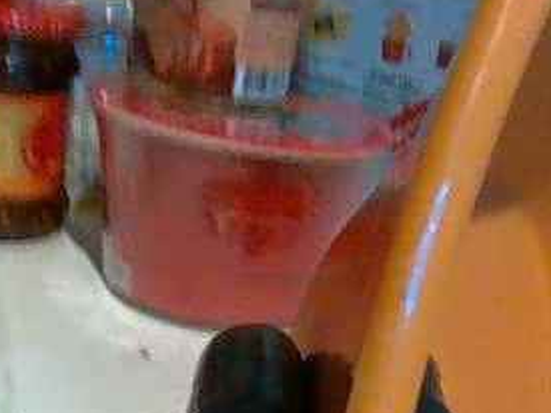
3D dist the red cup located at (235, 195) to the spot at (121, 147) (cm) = 4.9
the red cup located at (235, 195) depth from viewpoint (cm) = 30.2
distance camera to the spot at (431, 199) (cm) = 6.2
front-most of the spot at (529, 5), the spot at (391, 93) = spot at (529, 5)
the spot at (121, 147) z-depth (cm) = 31.3
